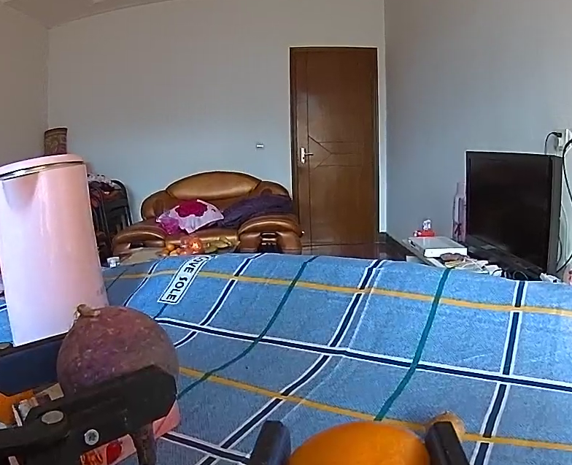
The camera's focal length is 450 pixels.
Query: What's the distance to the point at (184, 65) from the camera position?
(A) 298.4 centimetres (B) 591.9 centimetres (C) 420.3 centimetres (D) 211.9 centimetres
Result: (C) 420.3 centimetres
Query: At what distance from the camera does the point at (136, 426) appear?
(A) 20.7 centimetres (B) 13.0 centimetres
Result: (B) 13.0 centimetres
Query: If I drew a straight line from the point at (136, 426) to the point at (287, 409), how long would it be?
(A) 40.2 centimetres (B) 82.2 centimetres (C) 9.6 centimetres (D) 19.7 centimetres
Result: (D) 19.7 centimetres
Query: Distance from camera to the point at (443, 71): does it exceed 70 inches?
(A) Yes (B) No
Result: (A) Yes
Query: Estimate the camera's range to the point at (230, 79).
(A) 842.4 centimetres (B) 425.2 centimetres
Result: (B) 425.2 centimetres
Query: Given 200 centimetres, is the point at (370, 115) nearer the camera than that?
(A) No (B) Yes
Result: (A) No
